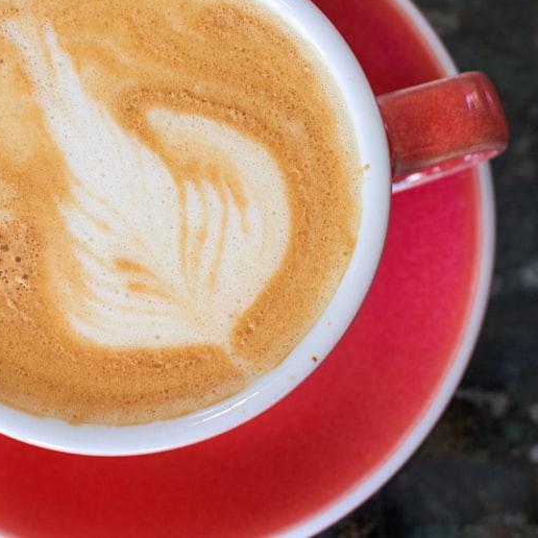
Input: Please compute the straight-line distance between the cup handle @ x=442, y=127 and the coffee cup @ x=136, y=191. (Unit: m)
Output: 0.059 m
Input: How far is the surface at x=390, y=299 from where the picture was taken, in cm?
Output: 26.9 cm
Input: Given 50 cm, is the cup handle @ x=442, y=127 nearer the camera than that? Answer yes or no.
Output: yes
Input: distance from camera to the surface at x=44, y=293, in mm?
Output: 239 mm
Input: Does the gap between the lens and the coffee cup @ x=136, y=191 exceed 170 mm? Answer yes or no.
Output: yes
